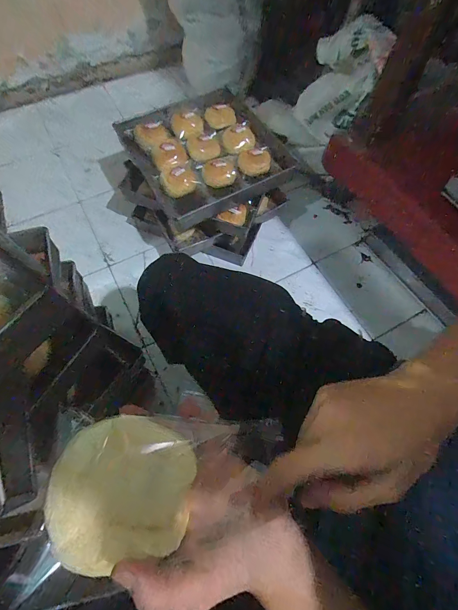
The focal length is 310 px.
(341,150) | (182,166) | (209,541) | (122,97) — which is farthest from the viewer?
(122,97)

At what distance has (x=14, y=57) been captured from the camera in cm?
108.9

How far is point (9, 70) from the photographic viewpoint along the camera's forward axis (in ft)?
3.659

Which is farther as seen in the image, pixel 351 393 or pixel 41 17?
pixel 41 17

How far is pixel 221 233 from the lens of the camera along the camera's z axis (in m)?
0.890

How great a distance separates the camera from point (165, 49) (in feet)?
4.173

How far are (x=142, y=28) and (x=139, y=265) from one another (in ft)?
3.373

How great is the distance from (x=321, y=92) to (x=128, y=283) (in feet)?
3.085

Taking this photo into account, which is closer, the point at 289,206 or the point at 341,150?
the point at 341,150

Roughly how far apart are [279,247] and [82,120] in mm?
1015

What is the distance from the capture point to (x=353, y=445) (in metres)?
0.205

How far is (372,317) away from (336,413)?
804 mm

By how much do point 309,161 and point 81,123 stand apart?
96.6cm

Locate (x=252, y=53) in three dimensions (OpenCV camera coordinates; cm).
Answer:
(9.1, -95.9, 115.4)

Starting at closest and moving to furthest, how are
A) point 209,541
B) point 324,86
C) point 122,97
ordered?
point 209,541, point 324,86, point 122,97

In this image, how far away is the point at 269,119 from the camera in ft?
3.692

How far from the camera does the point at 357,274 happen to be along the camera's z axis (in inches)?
39.34

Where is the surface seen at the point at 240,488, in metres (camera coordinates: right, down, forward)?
(0.008, 0.138, 0.240)

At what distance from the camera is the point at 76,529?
0.642 ft

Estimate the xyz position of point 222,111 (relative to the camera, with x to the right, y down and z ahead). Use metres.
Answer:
(-0.019, -0.581, 0.913)

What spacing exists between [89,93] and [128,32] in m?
0.302

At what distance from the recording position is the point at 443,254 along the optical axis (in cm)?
83.0

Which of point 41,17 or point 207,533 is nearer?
point 207,533
